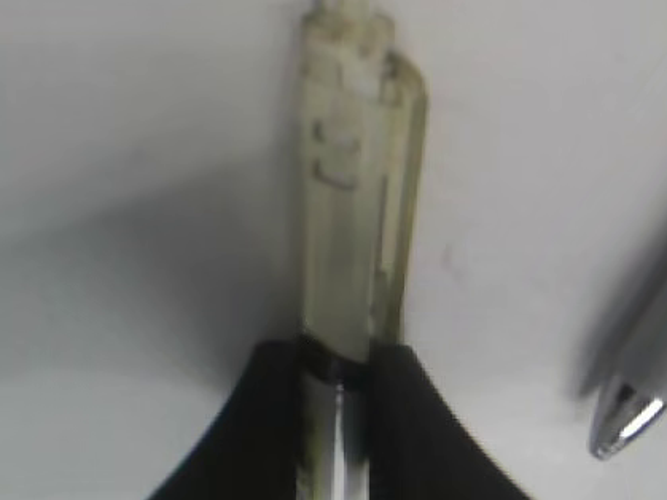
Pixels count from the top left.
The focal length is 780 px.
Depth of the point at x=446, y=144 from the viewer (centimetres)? 9.1
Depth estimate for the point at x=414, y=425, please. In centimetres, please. 9.4
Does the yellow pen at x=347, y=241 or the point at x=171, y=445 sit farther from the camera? point at x=171, y=445
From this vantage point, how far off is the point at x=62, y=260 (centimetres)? 9.3
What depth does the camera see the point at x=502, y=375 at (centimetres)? 11.4
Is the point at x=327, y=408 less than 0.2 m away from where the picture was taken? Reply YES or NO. YES
